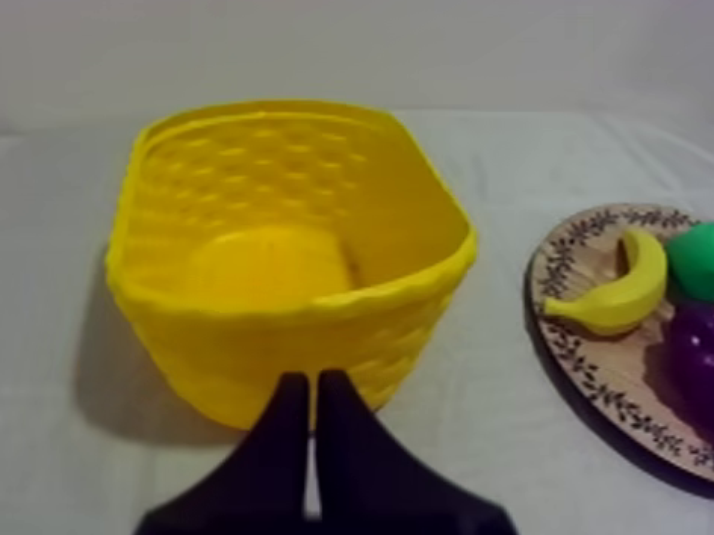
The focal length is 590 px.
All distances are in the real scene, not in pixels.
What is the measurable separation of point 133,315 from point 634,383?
1.044ft

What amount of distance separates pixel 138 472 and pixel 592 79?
702 millimetres

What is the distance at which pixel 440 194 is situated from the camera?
341mm

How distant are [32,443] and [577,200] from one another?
51.9 centimetres

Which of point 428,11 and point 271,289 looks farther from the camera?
point 428,11

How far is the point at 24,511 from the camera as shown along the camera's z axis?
267 mm

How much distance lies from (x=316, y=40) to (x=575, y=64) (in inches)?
13.26

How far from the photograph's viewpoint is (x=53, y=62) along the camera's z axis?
592mm

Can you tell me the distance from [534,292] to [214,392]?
25.2cm

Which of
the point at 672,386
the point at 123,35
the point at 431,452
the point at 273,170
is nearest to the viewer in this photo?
the point at 431,452

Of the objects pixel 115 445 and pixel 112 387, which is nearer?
pixel 115 445

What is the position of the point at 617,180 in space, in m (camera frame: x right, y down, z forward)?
(0.290, -0.095, 0.597)

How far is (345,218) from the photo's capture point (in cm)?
47.3

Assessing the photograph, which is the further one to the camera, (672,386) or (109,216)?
(109,216)

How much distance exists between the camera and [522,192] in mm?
561

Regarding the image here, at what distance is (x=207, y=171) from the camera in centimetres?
43.7

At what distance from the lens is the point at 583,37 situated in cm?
67.2

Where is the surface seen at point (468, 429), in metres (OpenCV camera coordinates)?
(0.069, 0.098, 0.343)

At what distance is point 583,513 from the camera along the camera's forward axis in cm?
29.5

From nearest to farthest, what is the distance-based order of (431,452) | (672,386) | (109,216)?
(431,452) < (672,386) < (109,216)

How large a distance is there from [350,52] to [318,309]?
47.9cm

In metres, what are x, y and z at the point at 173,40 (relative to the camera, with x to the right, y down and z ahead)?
(-0.205, -0.261, 0.607)

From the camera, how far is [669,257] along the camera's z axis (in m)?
0.46
